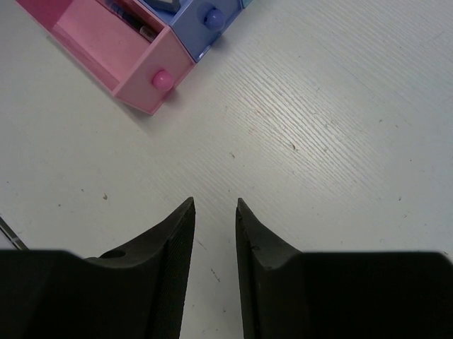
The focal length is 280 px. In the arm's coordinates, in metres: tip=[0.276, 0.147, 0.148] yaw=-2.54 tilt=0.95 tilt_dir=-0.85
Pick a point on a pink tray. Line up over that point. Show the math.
Pink tray: pixel (120, 58)
Where the gripper would land: (243, 196)
Error right in the image ≈ -0.136 m
Error up in the image ≈ 0.153 m
Image right, in the arm's axes = (cos(yaw), sin(yaw)) = (cos(-2.54), sin(-2.54)) = (-0.824, -0.566)
Image up, in the arm's axes = (-sin(yaw), cos(yaw)) = (0.566, -0.824)
Move = error right × image right + error up × image up = -0.136 × (-0.824, -0.566) + 0.153 × (0.566, -0.824) = (0.199, -0.049) m
Target = tip + move = (0.276, 0.147) + (0.199, -0.049) = (0.475, 0.098) m
Length of the move = √(0.199² + (-0.049)²) = 0.205 m
Lined up already (within 0.02 m)? 0.205 ≥ 0.02, so no
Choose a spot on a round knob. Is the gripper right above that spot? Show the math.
Round knob: pixel (163, 80)
Where the gripper would land: (243, 196)
Error right in the image ≈ -0.070 m
Error up in the image ≈ 0.109 m
Image right, in the arm's axes = (cos(yaw), sin(yaw)) = (cos(-2.54), sin(-2.54)) = (-0.824, -0.566)
Image up, in the arm's axes = (-sin(yaw), cos(yaw)) = (0.566, -0.824)
Move = error right × image right + error up × image up = -0.070 × (-0.824, -0.566) + 0.109 × (0.566, -0.824) = (0.119, -0.050) m
Target = tip + move = (0.276, 0.147) + (0.119, -0.050) = (0.395, 0.097) m
Length of the move = √(0.119² + (-0.050)²) = 0.129 m
Lined up (within 0.02 m)? 0.129 ≥ 0.02, so no
